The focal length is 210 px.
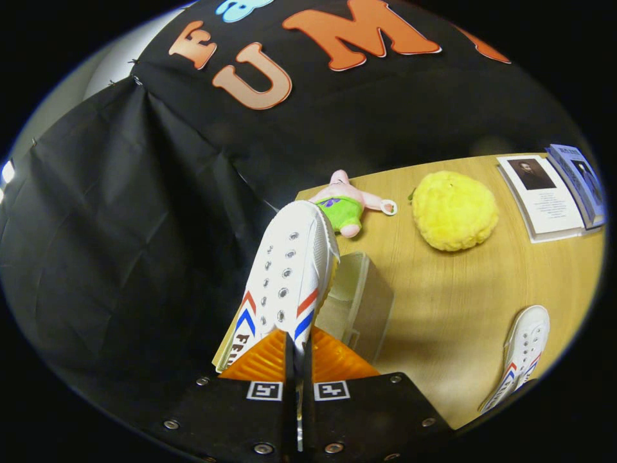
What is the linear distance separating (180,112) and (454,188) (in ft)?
3.95

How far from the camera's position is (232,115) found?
0.76m

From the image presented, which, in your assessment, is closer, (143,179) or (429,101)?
(429,101)

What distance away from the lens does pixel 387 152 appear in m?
0.69

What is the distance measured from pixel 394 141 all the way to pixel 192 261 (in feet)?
3.31

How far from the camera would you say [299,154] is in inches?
33.90

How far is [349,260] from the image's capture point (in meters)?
0.28

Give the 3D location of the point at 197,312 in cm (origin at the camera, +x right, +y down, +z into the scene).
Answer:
(-51.6, 43.3, 82.0)

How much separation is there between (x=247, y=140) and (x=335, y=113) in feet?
1.50

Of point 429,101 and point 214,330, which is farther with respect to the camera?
point 214,330

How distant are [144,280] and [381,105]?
115.5cm

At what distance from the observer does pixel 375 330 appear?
0.27 metres

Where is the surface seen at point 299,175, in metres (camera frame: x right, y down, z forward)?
(-0.043, -0.311, 0.981)

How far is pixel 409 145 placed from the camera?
0.61 meters

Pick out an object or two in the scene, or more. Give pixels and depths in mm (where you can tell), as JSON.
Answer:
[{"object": "pink plush toy", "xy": [348, 202], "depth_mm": 481}, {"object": "wooden table", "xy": [461, 302], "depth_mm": 265}, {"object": "pale translucent storage box", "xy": [361, 302], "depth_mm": 216}, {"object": "yellow fluffy ball", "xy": [453, 210], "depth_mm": 281}, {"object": "white canvas shoe", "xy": [287, 270]}]

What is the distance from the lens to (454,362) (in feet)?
0.66

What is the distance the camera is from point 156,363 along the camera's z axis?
570mm
